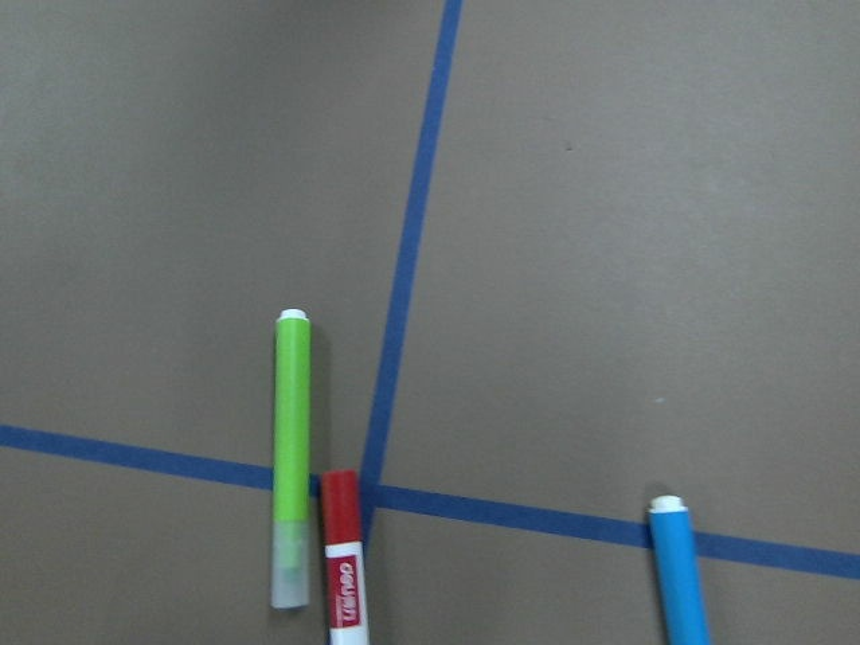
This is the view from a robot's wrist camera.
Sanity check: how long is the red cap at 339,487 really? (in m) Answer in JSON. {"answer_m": 0.030}
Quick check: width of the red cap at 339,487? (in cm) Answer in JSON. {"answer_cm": 1.6}
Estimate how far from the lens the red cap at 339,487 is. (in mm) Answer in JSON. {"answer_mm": 271}
